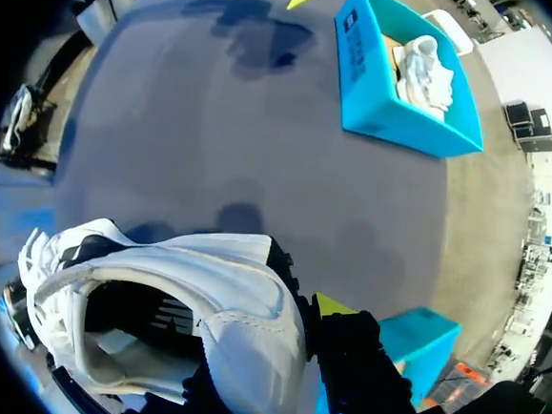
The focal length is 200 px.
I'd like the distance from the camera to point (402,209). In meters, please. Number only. 0.359
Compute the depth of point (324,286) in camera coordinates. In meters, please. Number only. 0.337
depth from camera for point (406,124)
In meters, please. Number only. 0.251
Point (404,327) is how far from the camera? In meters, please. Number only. 0.316
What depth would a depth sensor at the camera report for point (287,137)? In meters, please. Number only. 0.320
